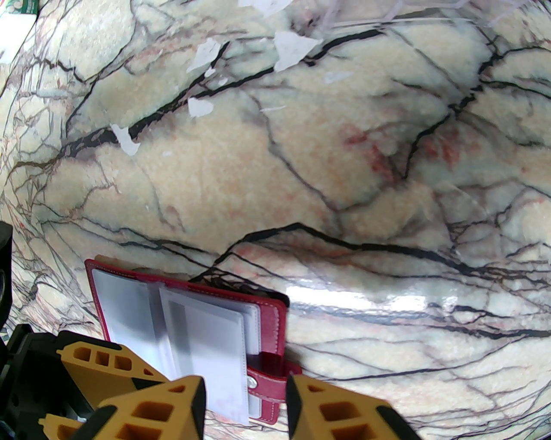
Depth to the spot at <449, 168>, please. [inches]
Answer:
3.9
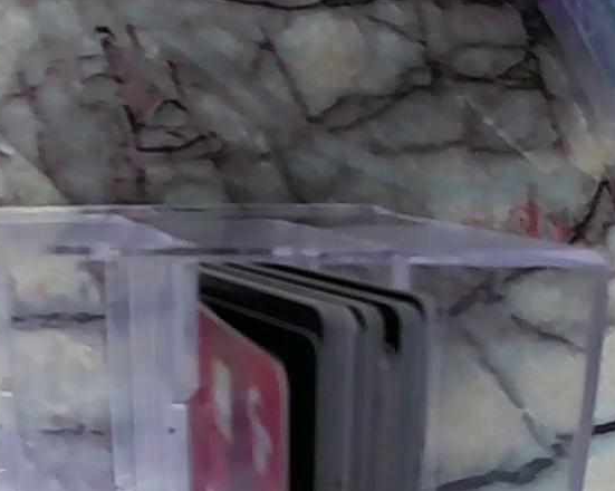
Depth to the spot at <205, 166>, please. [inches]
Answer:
6.6
